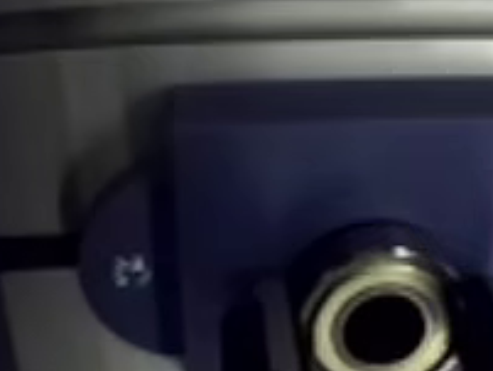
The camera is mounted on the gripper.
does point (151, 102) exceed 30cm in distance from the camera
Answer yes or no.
No
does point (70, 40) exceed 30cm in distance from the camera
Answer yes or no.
No
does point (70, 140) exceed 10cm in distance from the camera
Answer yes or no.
Yes
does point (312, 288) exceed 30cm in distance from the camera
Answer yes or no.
No
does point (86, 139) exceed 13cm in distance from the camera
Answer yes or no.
Yes
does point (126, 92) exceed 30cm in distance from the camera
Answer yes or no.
No
